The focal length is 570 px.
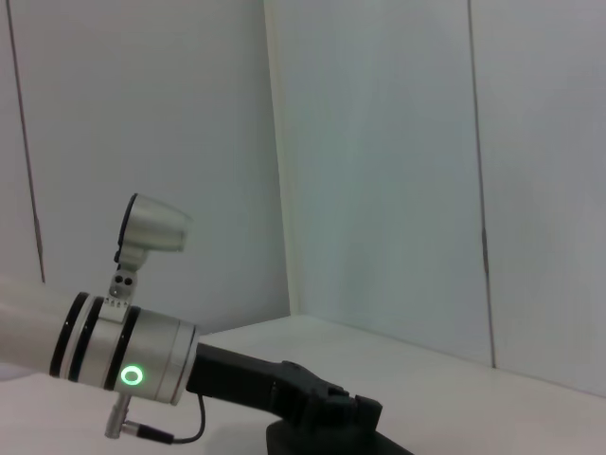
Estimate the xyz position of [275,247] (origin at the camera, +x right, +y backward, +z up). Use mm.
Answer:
(-58, -966, -31)

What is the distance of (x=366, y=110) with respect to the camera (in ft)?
2.498

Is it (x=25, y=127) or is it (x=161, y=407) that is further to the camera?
(x=25, y=127)

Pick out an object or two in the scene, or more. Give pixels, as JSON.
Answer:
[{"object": "dark case", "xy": [379, 445]}]

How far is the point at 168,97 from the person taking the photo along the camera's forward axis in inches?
33.09

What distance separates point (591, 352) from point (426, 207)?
0.240 m

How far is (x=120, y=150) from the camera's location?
806 millimetres

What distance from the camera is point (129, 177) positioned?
81.4 cm

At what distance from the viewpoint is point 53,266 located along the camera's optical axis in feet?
2.512

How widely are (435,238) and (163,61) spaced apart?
1.523 feet

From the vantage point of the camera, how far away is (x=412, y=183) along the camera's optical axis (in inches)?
27.91

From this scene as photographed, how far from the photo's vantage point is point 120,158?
2.645 feet

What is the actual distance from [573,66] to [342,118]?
0.348 metres

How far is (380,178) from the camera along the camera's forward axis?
760 mm

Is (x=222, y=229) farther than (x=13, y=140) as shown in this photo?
Yes

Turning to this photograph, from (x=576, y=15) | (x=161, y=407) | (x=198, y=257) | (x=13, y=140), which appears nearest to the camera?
(x=576, y=15)

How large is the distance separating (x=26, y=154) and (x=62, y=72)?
117 mm

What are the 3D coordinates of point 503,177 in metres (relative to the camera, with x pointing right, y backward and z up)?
(0.200, -0.595, 0.054)
